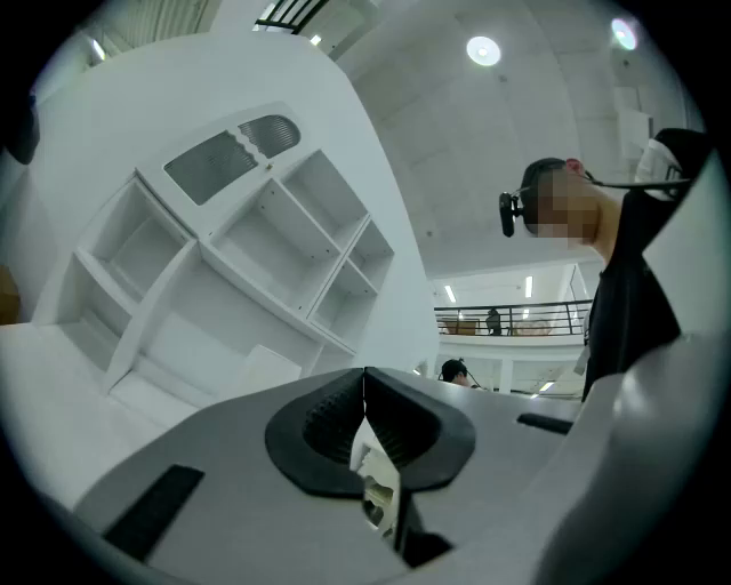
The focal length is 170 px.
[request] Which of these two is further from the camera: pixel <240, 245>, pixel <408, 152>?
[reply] Pixel <408, 152> is more distant.
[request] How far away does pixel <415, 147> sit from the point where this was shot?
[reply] I'd say 340 centimeters.
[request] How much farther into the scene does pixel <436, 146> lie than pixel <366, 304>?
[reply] Pixel <436, 146> is farther by 233 centimeters.
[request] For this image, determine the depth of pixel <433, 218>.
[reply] That's 458 centimeters.
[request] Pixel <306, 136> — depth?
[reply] Its depth is about 58 centimeters.
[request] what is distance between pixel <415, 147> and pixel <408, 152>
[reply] Somewhere around 21 centimeters.
